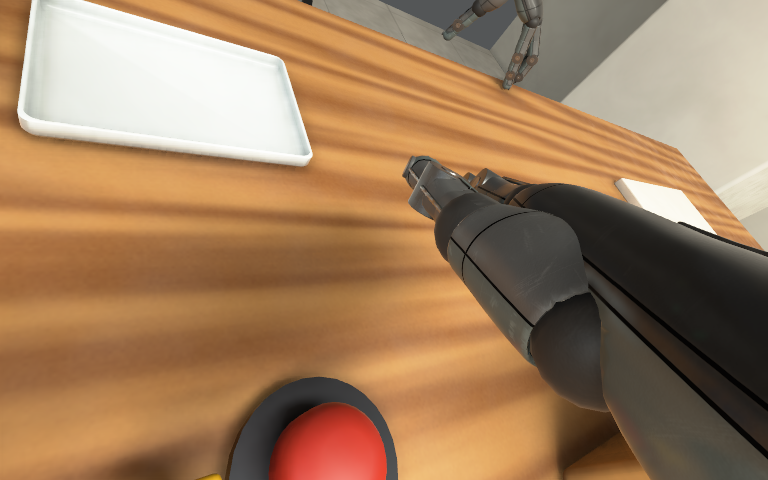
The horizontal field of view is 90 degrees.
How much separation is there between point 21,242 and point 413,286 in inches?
9.57

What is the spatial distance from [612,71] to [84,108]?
73.92 inches

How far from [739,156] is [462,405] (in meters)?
1.565

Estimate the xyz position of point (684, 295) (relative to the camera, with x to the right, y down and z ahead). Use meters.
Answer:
(0.050, 0.009, 0.063)

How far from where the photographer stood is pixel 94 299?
0.195 m

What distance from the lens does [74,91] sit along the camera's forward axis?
0.250m

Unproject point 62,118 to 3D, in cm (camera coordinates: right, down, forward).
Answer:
(-19.8, -7.5, 23.6)

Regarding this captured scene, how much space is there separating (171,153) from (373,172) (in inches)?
6.79

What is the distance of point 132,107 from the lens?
0.266 metres

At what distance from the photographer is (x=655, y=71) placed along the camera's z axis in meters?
1.473

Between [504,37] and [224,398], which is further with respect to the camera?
[504,37]

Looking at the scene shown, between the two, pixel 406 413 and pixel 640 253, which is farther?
pixel 406 413

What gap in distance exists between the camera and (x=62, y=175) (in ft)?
0.723

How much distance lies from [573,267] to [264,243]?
218mm

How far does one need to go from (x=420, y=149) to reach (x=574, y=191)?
0.336 m

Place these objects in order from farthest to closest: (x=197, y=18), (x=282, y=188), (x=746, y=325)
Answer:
(x=197, y=18), (x=282, y=188), (x=746, y=325)

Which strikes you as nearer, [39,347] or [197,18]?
[39,347]

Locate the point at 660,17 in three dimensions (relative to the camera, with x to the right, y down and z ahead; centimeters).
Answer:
(105.5, -84.9, 145.9)

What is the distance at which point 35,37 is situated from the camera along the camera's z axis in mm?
251

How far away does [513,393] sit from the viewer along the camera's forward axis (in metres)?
0.307

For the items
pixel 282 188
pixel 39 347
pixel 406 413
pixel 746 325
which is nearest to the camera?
pixel 746 325

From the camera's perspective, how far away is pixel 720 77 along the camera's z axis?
1.318 meters

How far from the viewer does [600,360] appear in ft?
0.239
